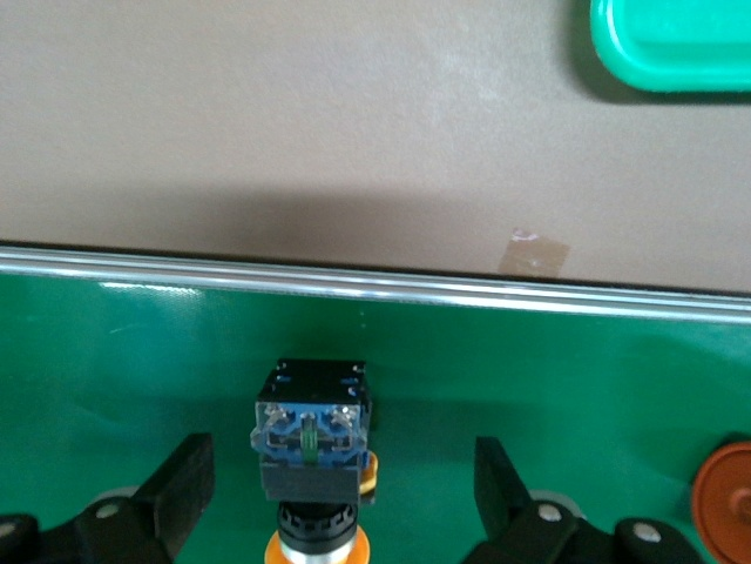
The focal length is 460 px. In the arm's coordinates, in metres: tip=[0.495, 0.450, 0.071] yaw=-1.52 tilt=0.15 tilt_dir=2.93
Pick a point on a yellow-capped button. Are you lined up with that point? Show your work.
Yellow-capped button: at (311, 451)
Where the gripper would land: (348, 449)
Offset right in the picture ~ -0.012 m
Offset up in the picture ~ 0.006 m
Picture right, in the arm's axes = (cos(yaw), sin(yaw)) = (cos(-1.52), sin(-1.52)) = (0.051, -0.999)
Picture up, in the arm's axes = (-sin(yaw), cos(yaw)) = (0.999, 0.051)
Move = offset right * picture right + offset up * picture up = -0.012 * (0.051, -0.999) + 0.006 * (0.999, 0.051) = (0.005, 0.012) m
Target = tip + move = (0.495, 0.450) + (0.005, 0.012) = (0.500, 0.462) m
Distance to move = sqrt(0.005**2 + 0.012**2) = 0.013 m
Lined up (within 0.02 m)? 0.013 < 0.02, so yes
